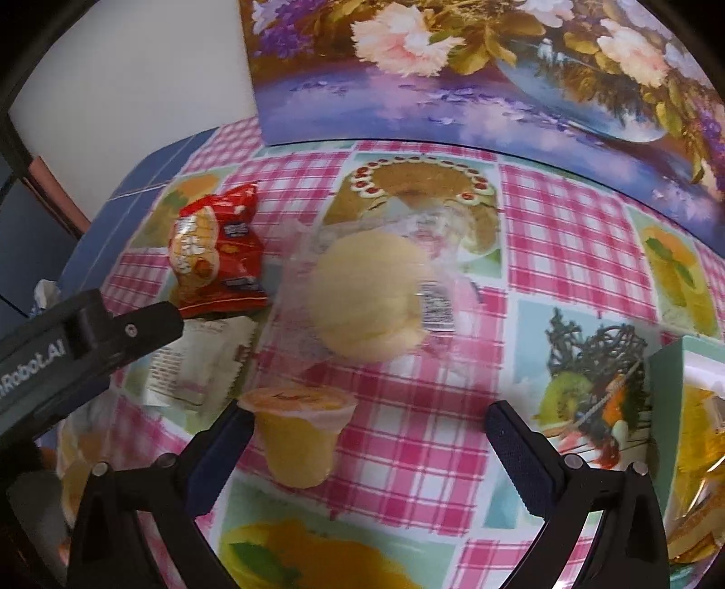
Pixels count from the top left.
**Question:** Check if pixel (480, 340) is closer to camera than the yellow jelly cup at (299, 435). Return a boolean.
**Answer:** False

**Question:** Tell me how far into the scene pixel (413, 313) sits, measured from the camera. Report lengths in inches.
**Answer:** ~3.8 inches

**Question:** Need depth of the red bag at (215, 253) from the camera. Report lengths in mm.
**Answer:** ~139 millimetres

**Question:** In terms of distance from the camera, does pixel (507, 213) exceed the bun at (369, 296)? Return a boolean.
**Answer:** True

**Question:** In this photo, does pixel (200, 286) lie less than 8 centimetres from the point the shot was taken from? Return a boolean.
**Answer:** False

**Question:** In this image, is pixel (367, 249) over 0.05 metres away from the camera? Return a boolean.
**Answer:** True

